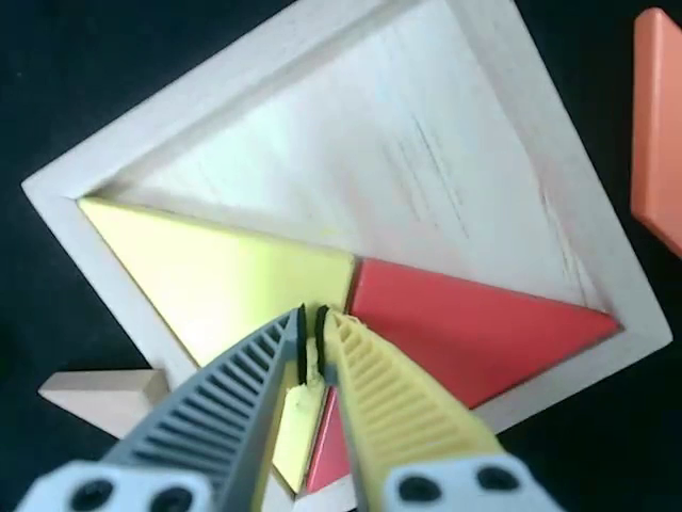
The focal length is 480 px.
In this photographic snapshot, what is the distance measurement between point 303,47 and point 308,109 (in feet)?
0.04

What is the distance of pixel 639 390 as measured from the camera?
135mm

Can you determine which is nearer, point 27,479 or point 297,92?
point 297,92

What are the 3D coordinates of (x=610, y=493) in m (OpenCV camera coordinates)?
(0.082, 0.071, 0.142)

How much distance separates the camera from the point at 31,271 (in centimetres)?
12.6

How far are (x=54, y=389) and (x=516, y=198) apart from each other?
12.8 centimetres

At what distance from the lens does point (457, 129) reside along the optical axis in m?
0.12

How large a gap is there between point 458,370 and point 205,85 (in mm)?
95

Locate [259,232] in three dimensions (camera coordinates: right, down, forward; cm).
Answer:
(-1.8, -0.5, 12.5)

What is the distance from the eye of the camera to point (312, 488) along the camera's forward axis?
0.14 m

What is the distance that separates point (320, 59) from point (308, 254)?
0.05 metres

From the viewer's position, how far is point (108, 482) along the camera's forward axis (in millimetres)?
71

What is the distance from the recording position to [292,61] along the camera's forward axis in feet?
0.37

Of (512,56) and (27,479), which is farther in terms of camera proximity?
(27,479)

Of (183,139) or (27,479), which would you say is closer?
(183,139)

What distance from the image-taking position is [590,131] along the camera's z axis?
12.0 centimetres

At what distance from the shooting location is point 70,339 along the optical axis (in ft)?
0.43

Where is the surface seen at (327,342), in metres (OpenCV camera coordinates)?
(0.000, 0.022, 0.115)

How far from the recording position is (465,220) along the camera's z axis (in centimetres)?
12.4

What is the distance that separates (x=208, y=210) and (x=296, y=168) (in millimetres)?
25

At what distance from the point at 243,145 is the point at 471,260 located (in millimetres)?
65
